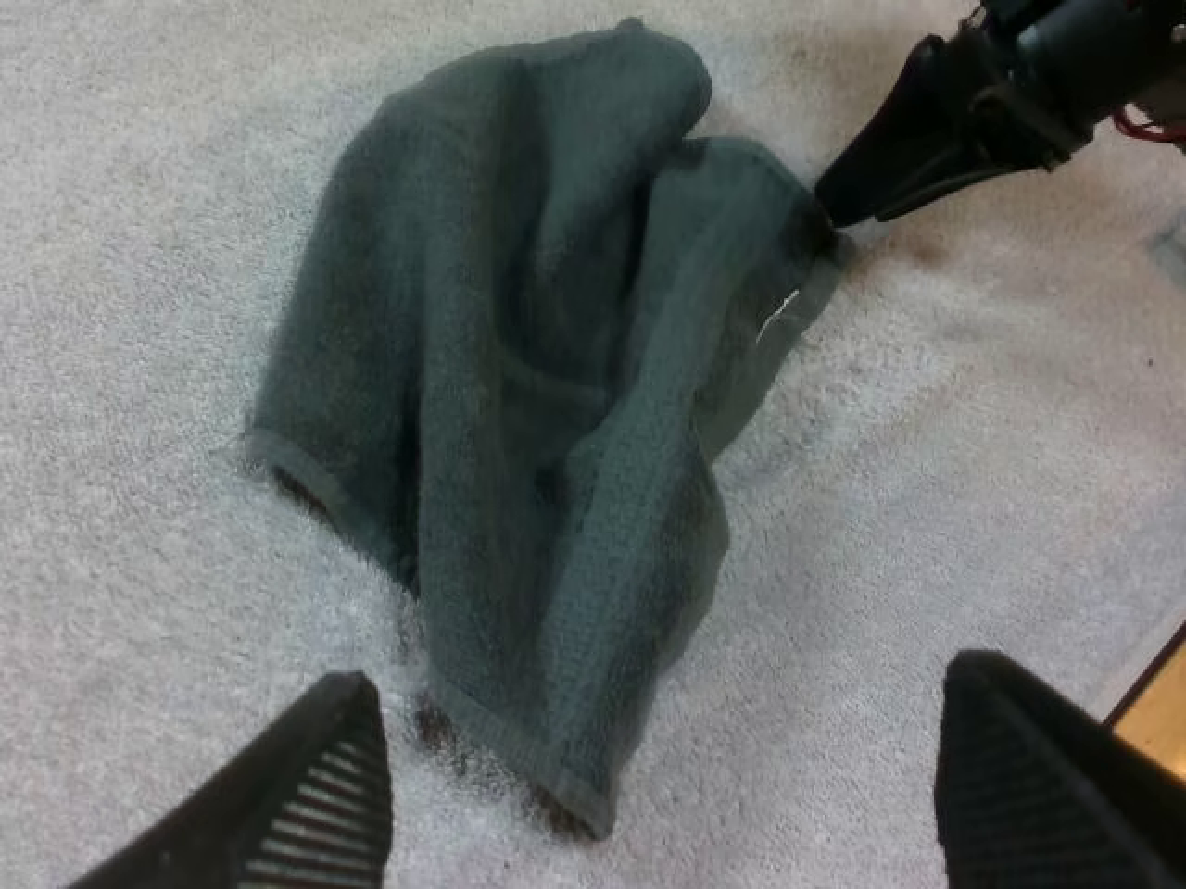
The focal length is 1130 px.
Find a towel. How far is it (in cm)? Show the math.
Location: (553, 295)
Edge pixels: (290, 302), (708, 465)
Size in the image = sqrt((708 - 290)**2 + (465 - 302)**2) = 449 px
Physical size ~ 15.4 cm
Depth = focal length * physical size / size in the image = 1130 * 15.4 / 449 = 38.8 cm
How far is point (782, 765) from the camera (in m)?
0.366
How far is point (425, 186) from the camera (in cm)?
39.6
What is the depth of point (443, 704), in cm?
33.0
